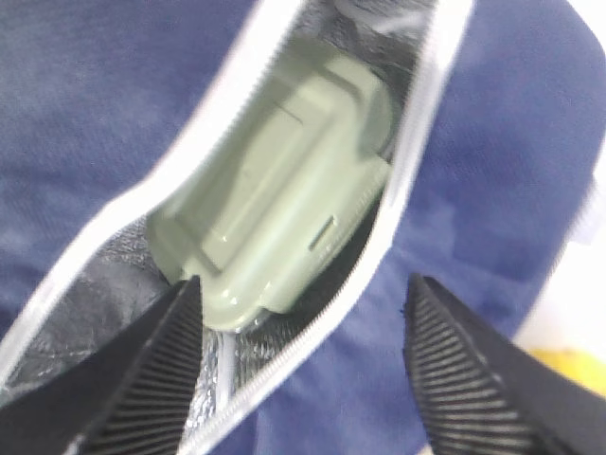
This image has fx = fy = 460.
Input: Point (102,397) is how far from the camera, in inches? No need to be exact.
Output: 3 in
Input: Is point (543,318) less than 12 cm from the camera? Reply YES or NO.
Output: NO
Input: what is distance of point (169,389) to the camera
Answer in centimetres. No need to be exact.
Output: 9 cm
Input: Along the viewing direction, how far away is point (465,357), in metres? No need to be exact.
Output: 0.08 m
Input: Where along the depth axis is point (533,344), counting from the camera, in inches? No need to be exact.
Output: 9 in
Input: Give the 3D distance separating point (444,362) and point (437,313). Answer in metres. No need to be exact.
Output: 0.01 m
